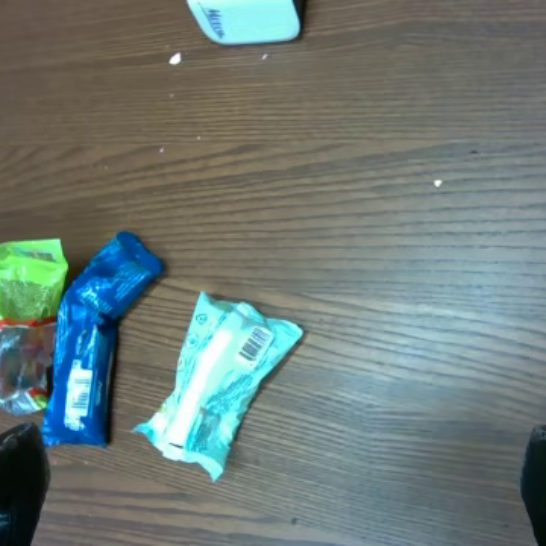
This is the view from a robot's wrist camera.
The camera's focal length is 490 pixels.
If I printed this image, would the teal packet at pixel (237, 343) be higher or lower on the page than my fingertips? Higher
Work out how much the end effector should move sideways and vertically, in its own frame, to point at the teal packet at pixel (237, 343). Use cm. left 3.3, down 11.9
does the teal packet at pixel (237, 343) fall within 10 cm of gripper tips No
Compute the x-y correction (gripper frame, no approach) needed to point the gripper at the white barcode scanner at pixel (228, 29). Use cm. left 4.8, up 8.5
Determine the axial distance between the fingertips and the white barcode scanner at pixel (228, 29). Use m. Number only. 0.391
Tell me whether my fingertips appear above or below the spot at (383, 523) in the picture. Above
